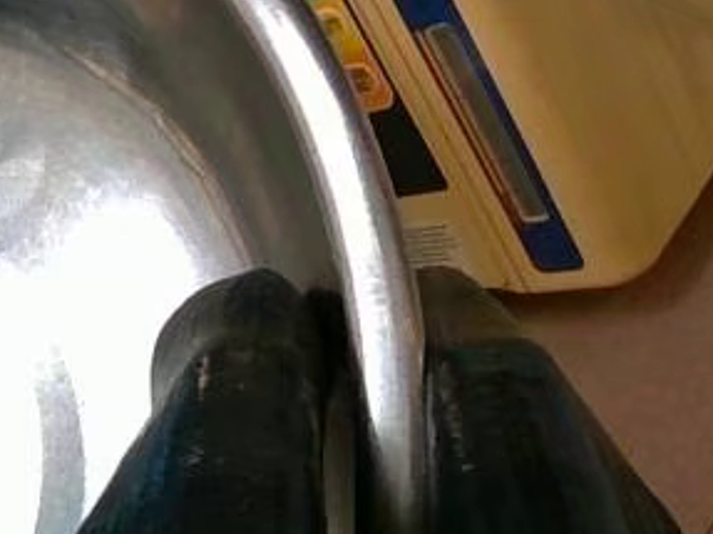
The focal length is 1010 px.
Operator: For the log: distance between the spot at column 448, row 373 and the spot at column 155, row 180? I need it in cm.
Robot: Between the spot at column 448, row 373 and the spot at column 155, row 180, the distance is 6.3 centimeters.
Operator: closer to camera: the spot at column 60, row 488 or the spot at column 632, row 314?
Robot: Comparing how far the spot at column 60, row 488 and the spot at column 632, row 314 are from the camera, the nearer is the spot at column 60, row 488.
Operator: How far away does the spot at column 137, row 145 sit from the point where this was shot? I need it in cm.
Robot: The camera sees the spot at column 137, row 145 at a depth of 12.6 centimeters.
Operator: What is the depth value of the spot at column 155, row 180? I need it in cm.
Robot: In this image, the depth of the spot at column 155, row 180 is roughly 12.5 centimeters.
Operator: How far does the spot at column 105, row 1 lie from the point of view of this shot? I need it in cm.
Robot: The camera is separated from the spot at column 105, row 1 by 11.6 centimeters.
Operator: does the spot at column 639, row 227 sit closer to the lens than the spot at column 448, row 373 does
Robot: nope
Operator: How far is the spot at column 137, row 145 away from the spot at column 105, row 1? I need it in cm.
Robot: The estimated distance from the spot at column 105, row 1 to the spot at column 137, row 145 is 1.9 centimeters.
